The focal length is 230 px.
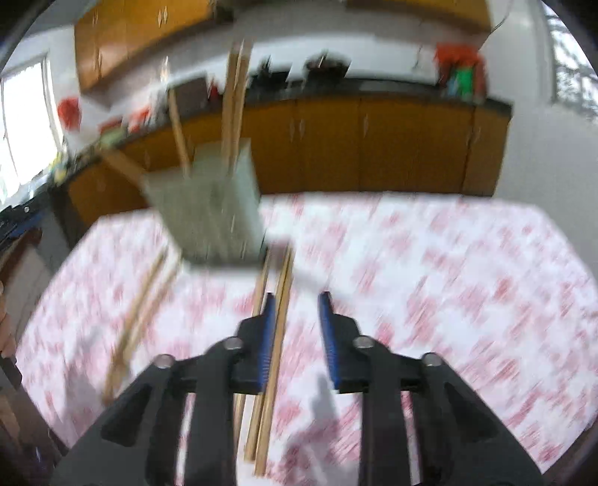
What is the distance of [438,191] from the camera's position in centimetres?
139.5

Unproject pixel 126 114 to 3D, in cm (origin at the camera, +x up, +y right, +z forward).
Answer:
(136.4, -180.4, 163.0)

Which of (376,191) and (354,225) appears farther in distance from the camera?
(376,191)

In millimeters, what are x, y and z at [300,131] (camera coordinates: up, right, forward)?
(674, 19, 1256)

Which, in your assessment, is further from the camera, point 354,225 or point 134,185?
point 134,185

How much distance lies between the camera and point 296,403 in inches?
6.52

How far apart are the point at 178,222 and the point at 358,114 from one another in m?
1.26

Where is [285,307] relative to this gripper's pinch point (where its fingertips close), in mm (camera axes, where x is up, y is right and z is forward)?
(-34, -14, 116)

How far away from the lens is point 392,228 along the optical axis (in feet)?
1.09

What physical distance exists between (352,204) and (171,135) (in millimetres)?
1487

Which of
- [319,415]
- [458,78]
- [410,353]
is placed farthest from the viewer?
[458,78]

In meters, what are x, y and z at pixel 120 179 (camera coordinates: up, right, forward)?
(0.549, -1.503, 1.461)

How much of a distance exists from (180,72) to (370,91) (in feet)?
5.37

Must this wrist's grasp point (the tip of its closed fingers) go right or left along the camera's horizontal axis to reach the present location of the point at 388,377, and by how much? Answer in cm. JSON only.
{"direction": "right", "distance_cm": 2.8}

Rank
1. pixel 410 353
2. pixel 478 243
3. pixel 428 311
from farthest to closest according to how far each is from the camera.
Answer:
pixel 478 243 → pixel 428 311 → pixel 410 353

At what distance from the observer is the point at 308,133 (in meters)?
1.26

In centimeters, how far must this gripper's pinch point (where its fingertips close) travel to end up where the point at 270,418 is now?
11.9

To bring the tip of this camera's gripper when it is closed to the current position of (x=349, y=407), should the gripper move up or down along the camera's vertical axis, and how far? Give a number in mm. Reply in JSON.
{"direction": "down", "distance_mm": 103}

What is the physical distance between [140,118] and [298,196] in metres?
1.74

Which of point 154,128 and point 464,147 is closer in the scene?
point 464,147

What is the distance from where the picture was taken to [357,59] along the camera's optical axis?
130.2 centimetres

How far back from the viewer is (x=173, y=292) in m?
0.28

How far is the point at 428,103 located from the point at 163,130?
5.723 feet

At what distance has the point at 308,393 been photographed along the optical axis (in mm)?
172

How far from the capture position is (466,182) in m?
1.30

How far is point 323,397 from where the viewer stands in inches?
6.57

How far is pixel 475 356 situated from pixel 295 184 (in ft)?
4.74
